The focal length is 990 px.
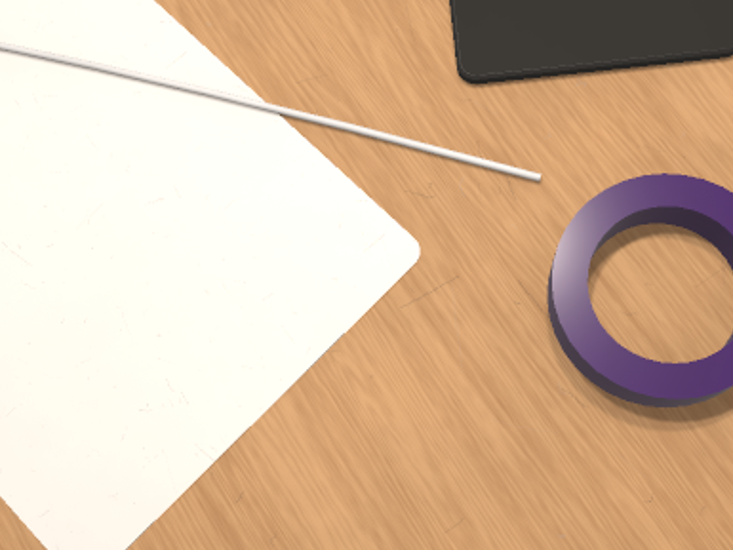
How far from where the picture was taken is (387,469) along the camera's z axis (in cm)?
46.6

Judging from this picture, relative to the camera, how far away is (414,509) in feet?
1.508

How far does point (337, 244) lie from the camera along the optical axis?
501 millimetres

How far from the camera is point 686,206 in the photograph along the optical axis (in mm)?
467

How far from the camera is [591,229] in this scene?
18.40 inches

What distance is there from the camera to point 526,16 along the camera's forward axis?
0.520 metres

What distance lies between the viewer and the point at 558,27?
51.7cm

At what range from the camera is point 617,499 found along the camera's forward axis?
45.3 cm

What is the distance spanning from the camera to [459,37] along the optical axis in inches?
20.48
